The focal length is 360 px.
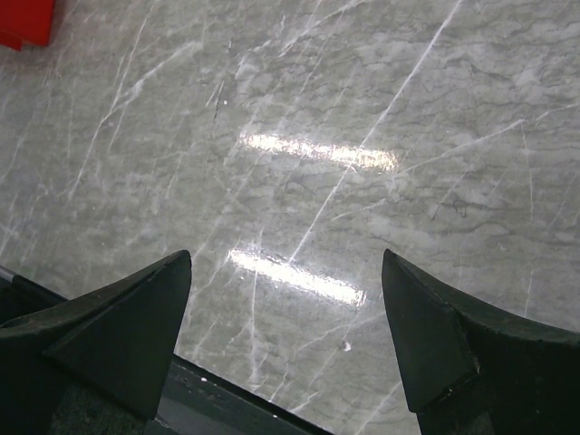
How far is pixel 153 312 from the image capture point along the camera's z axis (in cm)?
11.1

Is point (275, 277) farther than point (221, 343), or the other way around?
point (221, 343)

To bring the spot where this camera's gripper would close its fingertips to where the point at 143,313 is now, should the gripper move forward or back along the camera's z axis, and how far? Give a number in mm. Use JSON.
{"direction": "back", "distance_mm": 44}

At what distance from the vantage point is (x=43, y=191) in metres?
0.454

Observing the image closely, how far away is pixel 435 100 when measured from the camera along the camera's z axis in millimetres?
262

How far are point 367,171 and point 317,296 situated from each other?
0.110 metres

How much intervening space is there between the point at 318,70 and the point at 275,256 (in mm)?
164

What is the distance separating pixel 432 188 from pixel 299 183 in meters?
0.107

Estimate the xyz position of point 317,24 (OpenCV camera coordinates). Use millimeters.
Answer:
(17, -163, 302)

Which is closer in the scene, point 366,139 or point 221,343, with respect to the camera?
point 366,139

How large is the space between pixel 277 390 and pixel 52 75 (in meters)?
0.468

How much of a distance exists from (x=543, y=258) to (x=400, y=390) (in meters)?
0.137

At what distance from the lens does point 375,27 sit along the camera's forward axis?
0.923ft

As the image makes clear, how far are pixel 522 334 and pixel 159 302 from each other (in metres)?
0.100

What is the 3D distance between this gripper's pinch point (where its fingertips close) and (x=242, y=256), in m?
0.184

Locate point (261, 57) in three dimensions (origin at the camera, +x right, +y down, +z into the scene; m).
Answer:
(-0.033, -0.144, 0.324)

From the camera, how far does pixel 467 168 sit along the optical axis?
0.826 ft

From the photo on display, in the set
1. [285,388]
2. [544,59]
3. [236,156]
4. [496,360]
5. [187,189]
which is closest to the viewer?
[496,360]

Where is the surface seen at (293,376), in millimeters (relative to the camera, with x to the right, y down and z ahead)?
(-3, 137, 303)

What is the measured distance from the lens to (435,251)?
0.849ft

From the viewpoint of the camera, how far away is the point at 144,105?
0.383 meters

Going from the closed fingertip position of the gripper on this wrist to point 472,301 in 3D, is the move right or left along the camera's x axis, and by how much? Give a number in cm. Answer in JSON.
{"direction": "right", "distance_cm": 5.1}

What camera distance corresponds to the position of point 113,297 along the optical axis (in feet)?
0.309

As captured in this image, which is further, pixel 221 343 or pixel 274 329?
pixel 221 343

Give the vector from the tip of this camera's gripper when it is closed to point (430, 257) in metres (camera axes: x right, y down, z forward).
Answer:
(0.103, 0.012, 0.111)

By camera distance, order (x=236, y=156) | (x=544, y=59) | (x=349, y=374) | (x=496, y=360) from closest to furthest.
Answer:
(x=496, y=360), (x=544, y=59), (x=349, y=374), (x=236, y=156)

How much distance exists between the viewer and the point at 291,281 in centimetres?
30.6
